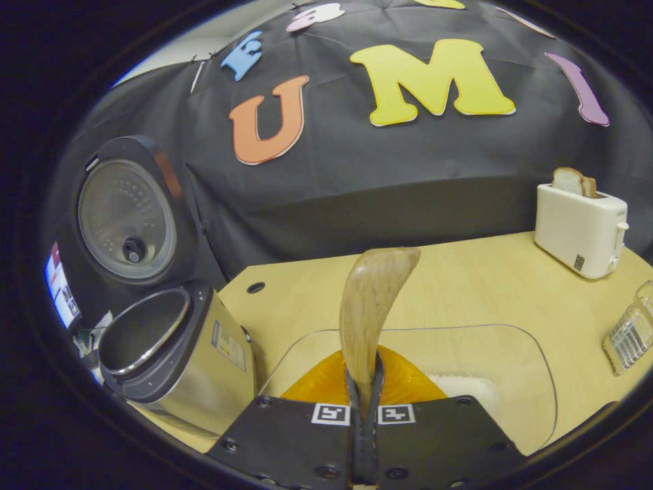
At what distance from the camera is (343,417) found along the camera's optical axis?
0.057 metres

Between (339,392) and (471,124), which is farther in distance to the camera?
(471,124)

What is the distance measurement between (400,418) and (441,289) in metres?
0.339

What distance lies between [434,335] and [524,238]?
1.310 ft

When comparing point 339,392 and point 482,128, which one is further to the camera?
point 482,128

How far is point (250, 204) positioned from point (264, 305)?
418 millimetres

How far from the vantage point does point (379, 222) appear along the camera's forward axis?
583 mm

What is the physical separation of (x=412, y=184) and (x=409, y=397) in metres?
0.516

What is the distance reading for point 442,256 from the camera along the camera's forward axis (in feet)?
1.465

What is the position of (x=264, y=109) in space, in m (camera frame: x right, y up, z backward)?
(-0.214, 0.488, -0.564)

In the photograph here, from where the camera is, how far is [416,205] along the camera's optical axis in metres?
0.516

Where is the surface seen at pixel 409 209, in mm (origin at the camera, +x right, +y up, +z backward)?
(205, 107, -531)

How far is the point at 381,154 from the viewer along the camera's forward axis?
49.4 centimetres

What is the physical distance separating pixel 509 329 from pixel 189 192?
1.083 metres

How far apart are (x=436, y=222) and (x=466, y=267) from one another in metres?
0.188

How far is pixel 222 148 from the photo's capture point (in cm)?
67.2

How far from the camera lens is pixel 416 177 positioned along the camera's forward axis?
18.84 inches

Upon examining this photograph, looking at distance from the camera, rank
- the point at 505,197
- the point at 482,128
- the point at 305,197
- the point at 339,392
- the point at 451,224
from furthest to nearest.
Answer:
the point at 305,197 → the point at 451,224 → the point at 505,197 → the point at 482,128 → the point at 339,392

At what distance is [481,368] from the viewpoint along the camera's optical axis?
17.1 centimetres

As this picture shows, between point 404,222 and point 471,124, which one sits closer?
point 471,124

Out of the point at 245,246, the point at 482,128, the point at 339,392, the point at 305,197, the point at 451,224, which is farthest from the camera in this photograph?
the point at 245,246

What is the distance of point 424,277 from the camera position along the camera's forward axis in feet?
1.297

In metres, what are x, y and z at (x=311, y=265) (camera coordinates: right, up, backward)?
(-0.040, -0.061, -0.608)
